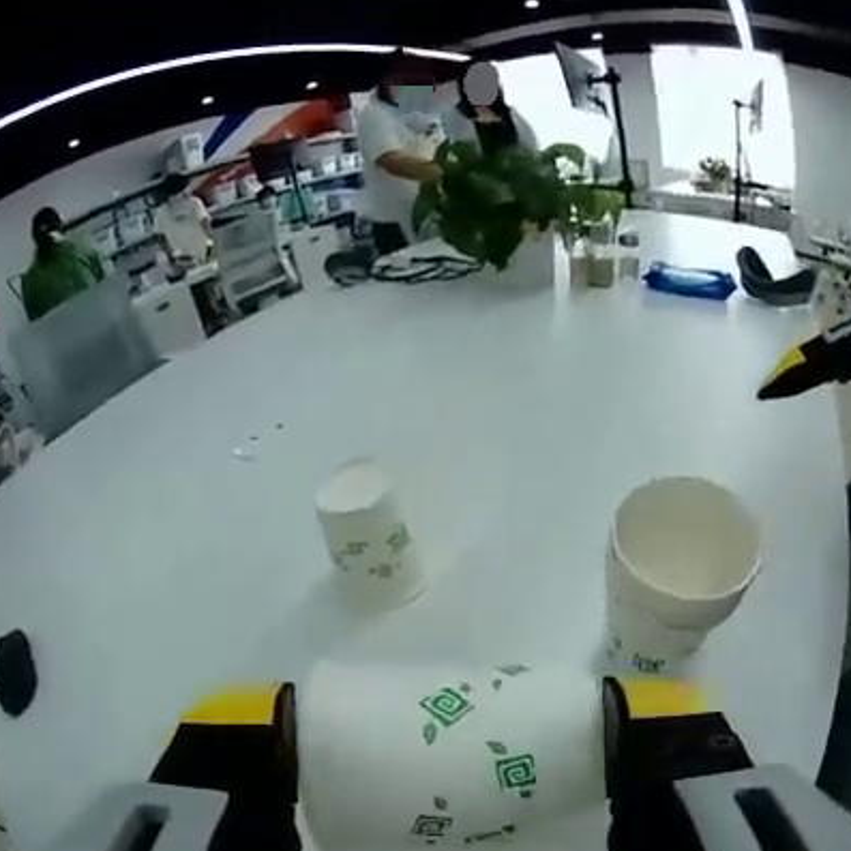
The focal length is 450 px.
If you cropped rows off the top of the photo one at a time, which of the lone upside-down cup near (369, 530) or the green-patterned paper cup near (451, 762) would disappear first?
the lone upside-down cup

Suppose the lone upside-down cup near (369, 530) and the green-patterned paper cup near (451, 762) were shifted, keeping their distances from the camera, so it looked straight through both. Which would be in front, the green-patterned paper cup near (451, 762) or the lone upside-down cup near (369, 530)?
the green-patterned paper cup

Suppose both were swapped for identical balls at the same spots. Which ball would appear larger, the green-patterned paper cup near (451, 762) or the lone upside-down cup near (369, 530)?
the green-patterned paper cup

